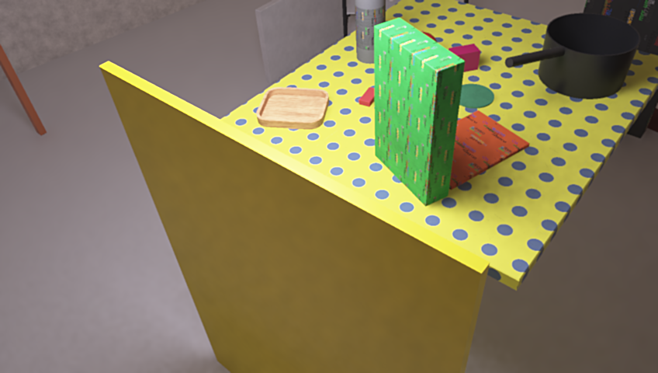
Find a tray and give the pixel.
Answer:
(293, 108)

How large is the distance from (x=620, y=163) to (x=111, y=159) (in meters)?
2.247

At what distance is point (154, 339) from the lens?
5.969ft

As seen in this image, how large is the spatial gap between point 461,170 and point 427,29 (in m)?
0.608

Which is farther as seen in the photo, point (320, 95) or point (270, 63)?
point (270, 63)

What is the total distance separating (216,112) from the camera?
9.003 feet

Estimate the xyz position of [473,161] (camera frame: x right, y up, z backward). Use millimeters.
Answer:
(296, 52, -1114)

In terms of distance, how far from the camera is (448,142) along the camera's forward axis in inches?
37.67

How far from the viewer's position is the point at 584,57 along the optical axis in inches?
46.87

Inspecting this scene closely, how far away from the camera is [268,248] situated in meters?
0.970

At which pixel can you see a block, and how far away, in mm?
[368,97], 1290 mm

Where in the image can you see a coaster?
[476,96]

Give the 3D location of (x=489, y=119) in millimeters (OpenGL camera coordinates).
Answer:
(356, 149, -1211)

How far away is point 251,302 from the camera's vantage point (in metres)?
1.201

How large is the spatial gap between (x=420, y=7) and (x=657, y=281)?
1230mm

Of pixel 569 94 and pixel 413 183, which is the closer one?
pixel 413 183

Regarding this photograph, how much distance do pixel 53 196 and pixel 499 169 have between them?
6.513ft

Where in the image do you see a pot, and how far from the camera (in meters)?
(580, 67), 1.210 meters

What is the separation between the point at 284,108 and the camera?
130.0cm

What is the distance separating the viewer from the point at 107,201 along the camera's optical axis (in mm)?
2318

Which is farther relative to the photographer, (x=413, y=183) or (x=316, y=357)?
(x=316, y=357)
